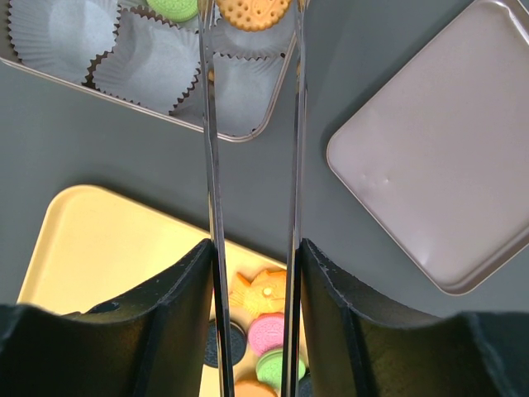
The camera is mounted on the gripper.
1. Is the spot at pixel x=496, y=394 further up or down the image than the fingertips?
down
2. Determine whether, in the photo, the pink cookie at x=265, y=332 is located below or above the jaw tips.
below
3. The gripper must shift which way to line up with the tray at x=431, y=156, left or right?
right
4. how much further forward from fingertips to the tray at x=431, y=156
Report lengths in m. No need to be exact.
approximately 0.12 metres
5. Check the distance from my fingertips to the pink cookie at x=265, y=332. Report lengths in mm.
approximately 170 millimetres
